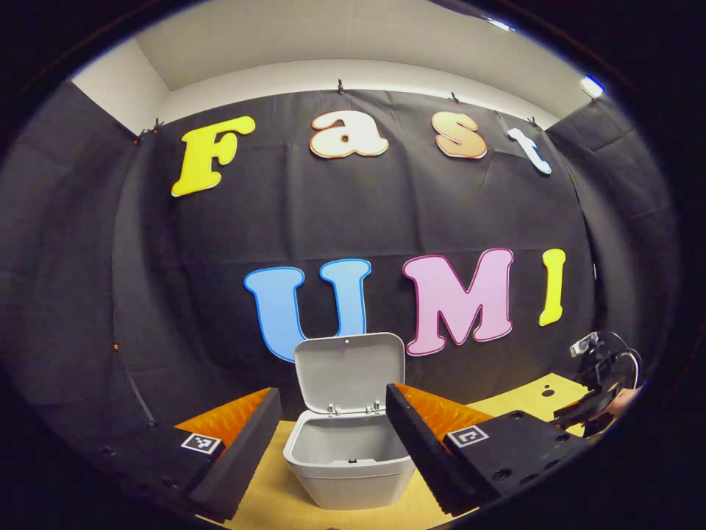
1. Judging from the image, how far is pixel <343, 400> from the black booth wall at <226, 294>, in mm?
426
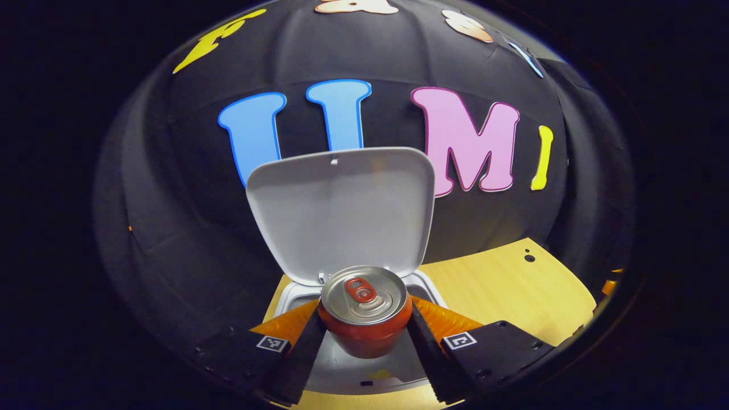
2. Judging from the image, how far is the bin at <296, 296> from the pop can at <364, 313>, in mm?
187
